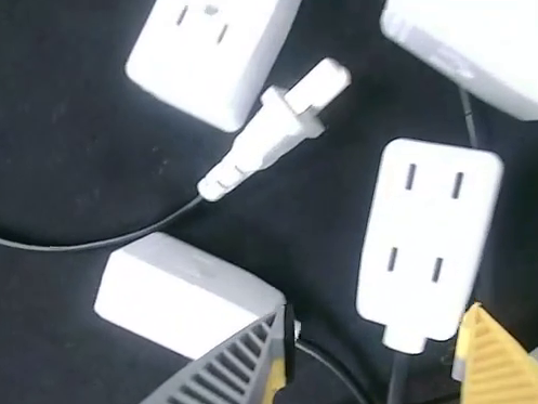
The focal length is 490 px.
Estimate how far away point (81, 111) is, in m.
0.159
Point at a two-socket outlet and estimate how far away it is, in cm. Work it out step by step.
Pixel: (430, 242)
Opposite edges: (402, 352), (446, 145)
Apparent span = √((446 − 402)² + (352 − 145)²) = 212 px
Real span ≈ 5.7 cm
Distance from the camera = focal length × real span / apparent span = 490 × 5.7 / 212 = 13.2 cm
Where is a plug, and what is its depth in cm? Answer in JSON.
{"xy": [274, 127], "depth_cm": 13.2}
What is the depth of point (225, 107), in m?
0.130
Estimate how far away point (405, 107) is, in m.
0.143
